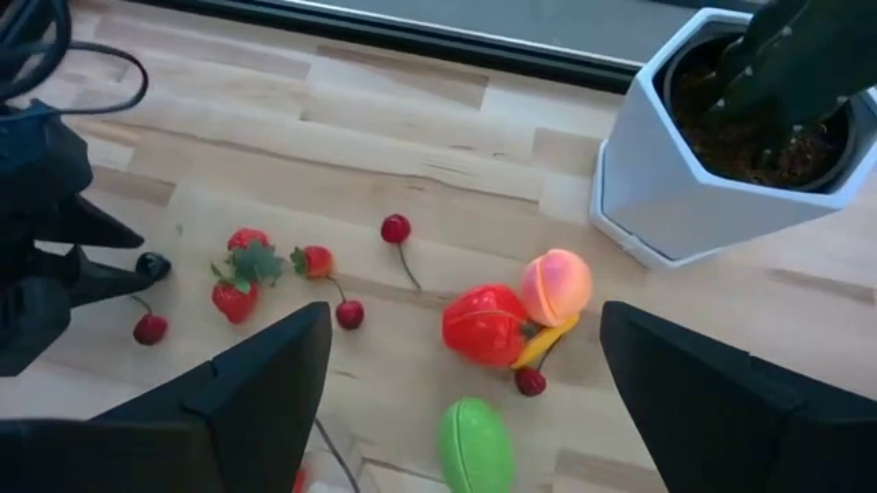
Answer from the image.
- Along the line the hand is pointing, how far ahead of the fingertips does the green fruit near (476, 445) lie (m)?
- Something like 0.127 m.
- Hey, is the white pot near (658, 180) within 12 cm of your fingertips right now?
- no
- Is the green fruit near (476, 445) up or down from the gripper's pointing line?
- Shift down.
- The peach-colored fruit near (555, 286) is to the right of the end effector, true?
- yes
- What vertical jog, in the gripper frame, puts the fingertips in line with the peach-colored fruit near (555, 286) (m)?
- You'd move 0.088 m down.
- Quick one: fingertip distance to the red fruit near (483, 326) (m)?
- 0.203 m away.
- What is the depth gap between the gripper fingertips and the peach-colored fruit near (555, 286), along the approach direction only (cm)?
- I'd say 19.5 cm.
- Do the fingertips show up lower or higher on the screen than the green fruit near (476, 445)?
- In the camera image, the fingertips appear higher than the green fruit near (476, 445).
